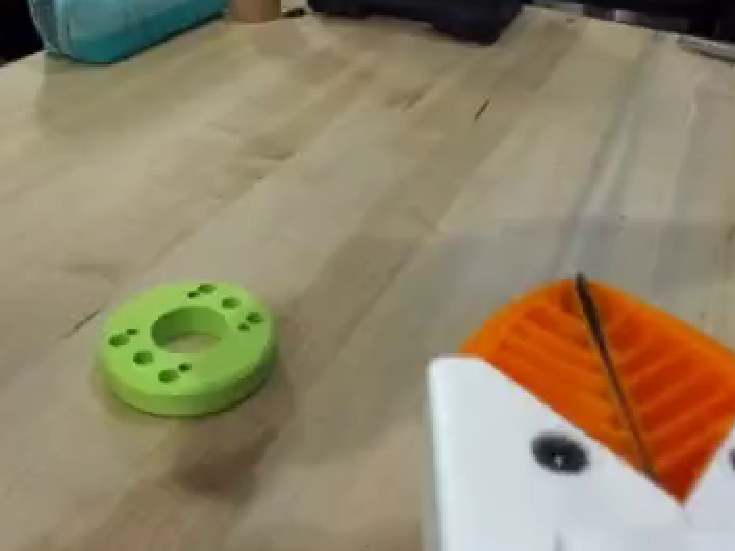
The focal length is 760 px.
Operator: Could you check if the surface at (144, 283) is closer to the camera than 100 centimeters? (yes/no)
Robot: yes
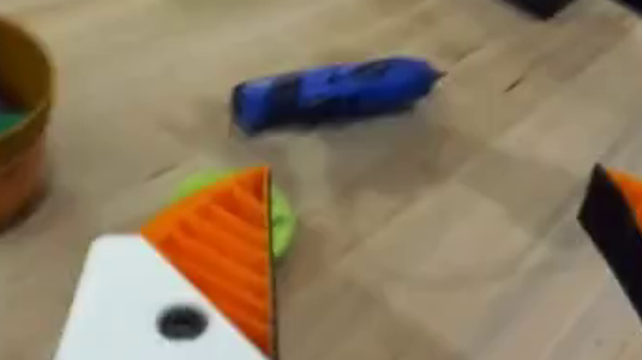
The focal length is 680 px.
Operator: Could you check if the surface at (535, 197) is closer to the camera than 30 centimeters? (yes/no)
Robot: no
